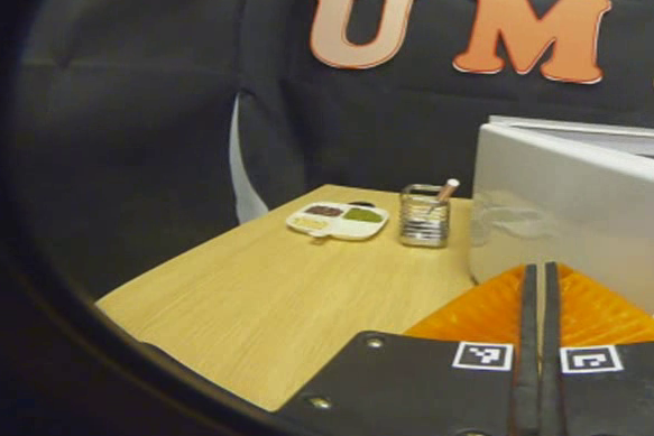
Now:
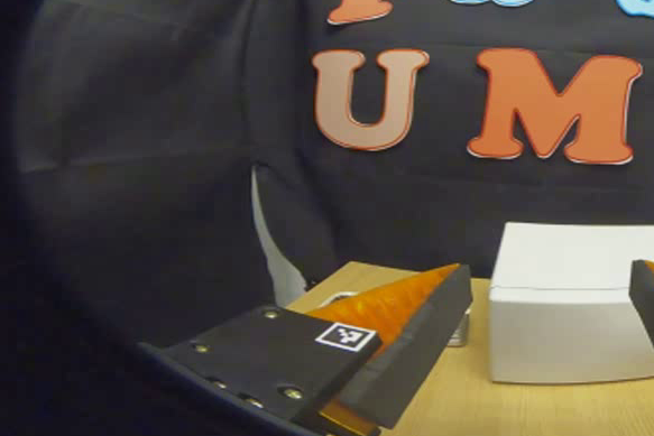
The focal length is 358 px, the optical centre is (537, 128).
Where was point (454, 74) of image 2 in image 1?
[447, 1]
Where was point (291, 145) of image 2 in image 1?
[277, 73]
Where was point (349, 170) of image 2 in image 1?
[334, 92]
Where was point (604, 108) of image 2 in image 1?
[577, 33]
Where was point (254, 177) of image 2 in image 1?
[236, 104]
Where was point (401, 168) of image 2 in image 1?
[387, 86]
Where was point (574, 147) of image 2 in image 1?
[550, 65]
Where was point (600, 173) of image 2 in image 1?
[573, 91]
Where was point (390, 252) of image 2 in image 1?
[368, 172]
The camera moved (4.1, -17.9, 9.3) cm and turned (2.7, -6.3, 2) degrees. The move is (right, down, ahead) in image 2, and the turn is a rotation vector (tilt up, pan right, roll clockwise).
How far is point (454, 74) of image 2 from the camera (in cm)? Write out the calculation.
Same point in image 1: (447, 1)
Lens distortion: too large to triangulate
Depth by eye: about 79.3 cm
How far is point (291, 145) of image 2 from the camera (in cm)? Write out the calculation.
Same point in image 1: (277, 73)
Lens distortion: too large to triangulate
Depth by eye: about 86.5 cm
